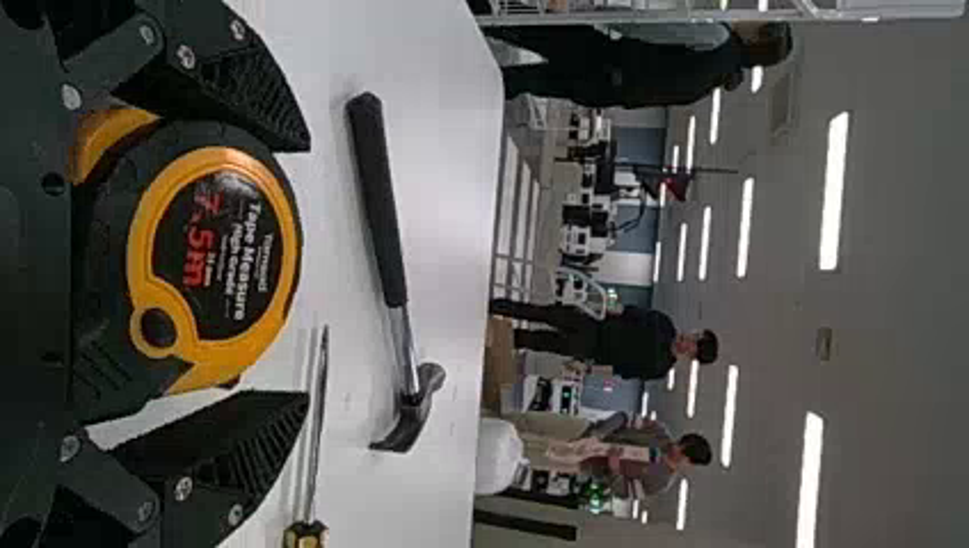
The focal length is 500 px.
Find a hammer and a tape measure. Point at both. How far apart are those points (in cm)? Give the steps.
Hammer: at (421, 377), depth ≈ 40.2 cm
Tape measure: at (197, 323), depth ≈ 12.4 cm
Offset in the image plane ≈ 7.6 cm
Depth offset = 40.2 − 12.4 = 27.8 cm
Straight-line distance = √(offset in the image plane² + depth offset²) = √(7.6² + 27.8²) = 28.8 cm
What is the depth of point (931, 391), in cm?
269.2
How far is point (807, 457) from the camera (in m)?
3.955
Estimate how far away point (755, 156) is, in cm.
620.1
